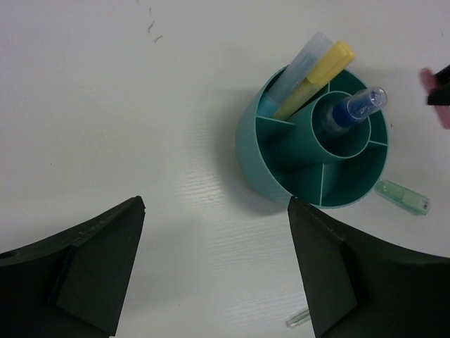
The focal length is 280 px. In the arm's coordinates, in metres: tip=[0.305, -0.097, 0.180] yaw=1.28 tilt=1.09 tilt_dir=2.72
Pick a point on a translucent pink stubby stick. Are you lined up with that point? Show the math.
Translucent pink stubby stick: pixel (427, 77)
Where the gripper would land if it went straight down: (184, 215)
Offset right in the image ≈ 0.264 m
Offset up in the image ≈ 0.152 m
Image right, in the arm's axes = (cos(yaw), sin(yaw)) = (cos(1.28), sin(1.28)) = (0.287, 0.958)
Image up, in the arm's axes = (-sin(yaw), cos(yaw)) = (-0.958, 0.287)
Move = offset right × image right + offset up × image up = 0.264 × (0.287, 0.958) + 0.152 × (-0.958, 0.287) = (-0.070, 0.297) m
New position = tip + move = (0.305, -0.097) + (-0.070, 0.297) = (0.235, 0.200) m
Length of the move = √((-0.070)² + 0.297²) = 0.305 m
Lined up (within 0.02 m)? 0.305 ≥ 0.02, so no
